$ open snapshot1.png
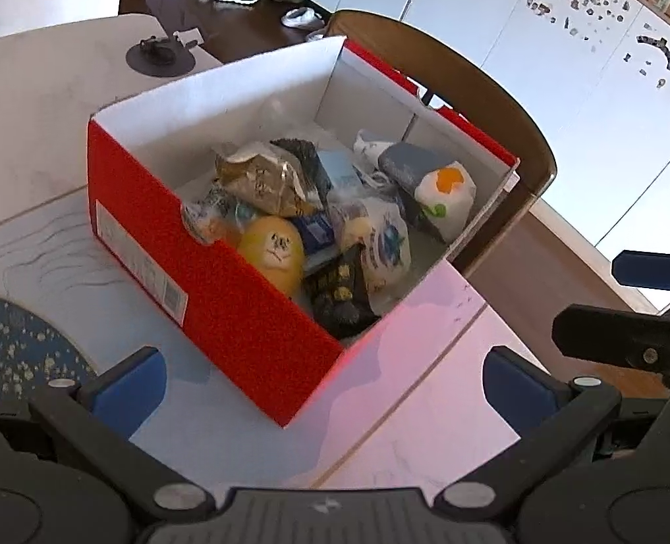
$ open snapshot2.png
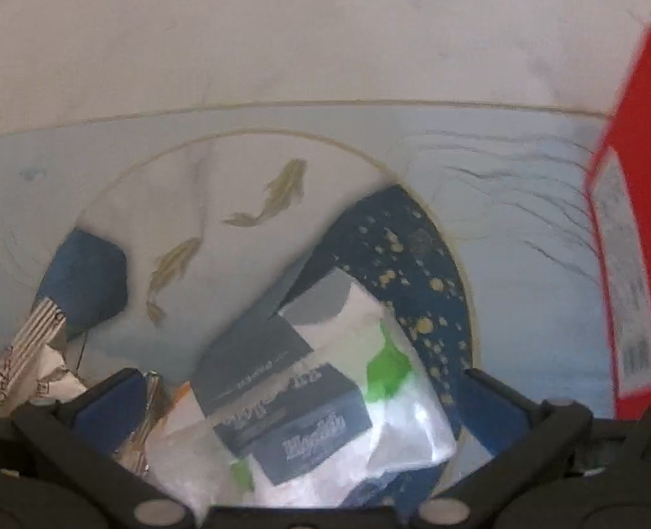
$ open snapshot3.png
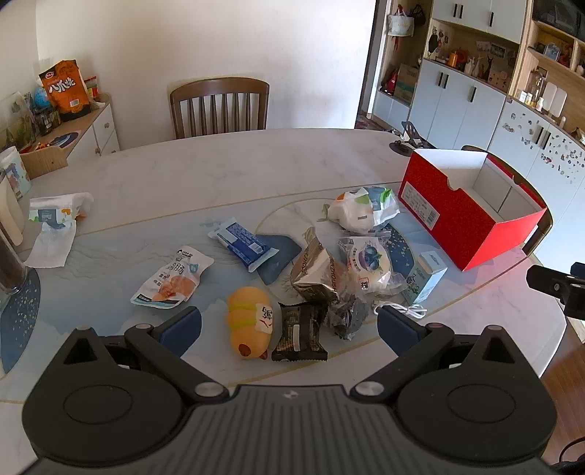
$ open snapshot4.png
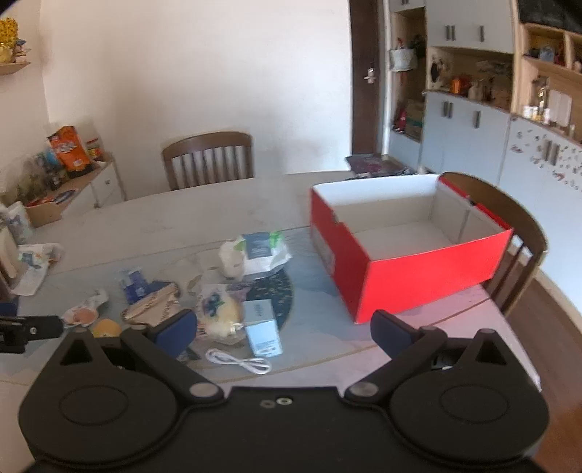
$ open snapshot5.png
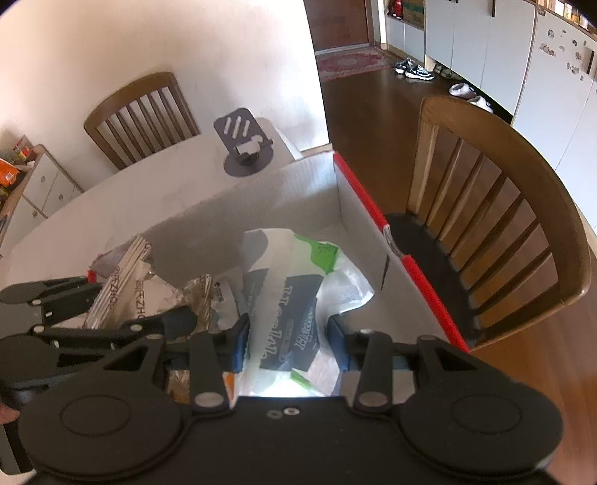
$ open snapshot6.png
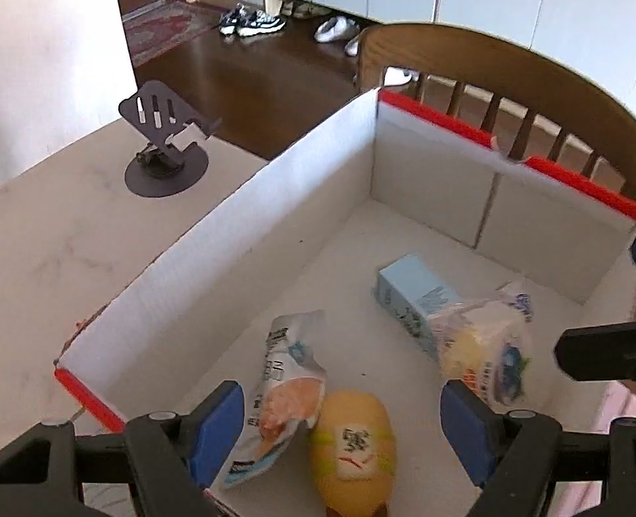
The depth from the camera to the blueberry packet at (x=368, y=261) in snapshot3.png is 0.34 meters.
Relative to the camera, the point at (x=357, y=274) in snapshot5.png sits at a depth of 0.13 meters.
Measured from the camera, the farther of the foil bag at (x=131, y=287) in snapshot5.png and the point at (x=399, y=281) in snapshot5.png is the point at (x=399, y=281) in snapshot5.png.
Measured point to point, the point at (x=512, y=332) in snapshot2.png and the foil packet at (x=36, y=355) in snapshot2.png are 0.21 meters apart.
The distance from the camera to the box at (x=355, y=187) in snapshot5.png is 0.22 meters.
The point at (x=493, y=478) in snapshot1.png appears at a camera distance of 0.07 meters.
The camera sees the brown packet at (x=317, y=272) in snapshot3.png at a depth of 0.31 meters.
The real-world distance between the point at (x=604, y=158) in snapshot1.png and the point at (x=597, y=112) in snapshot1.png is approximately 0.18 meters.
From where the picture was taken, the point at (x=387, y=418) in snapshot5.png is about 0.05 meters away.
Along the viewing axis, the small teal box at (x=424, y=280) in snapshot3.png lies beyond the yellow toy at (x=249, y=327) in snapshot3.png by 0.05 meters.
